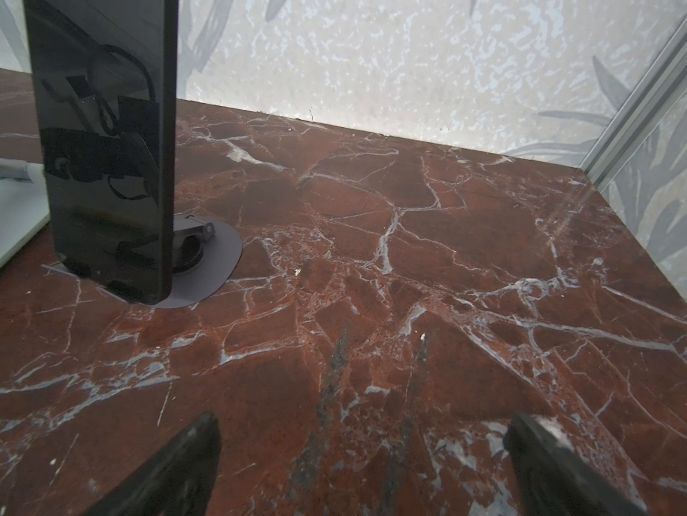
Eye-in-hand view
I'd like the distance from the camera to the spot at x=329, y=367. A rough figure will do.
About 18 cm
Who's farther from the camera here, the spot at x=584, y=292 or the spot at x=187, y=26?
The spot at x=187, y=26
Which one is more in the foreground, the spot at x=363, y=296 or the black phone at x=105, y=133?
The black phone at x=105, y=133
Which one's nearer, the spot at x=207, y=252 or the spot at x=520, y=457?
The spot at x=520, y=457
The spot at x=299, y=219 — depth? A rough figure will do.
About 26 cm
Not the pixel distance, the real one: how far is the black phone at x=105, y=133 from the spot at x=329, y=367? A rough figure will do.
About 16 cm
